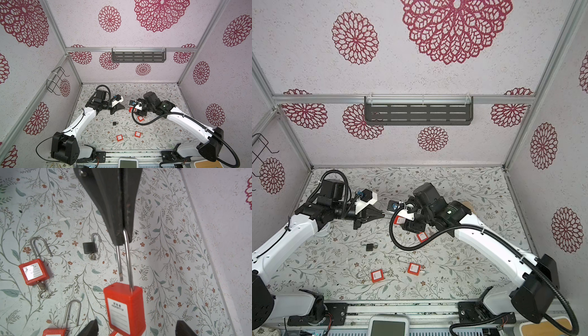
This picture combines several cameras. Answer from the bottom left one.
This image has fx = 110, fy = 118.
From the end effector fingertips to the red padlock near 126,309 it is 0.016 m.
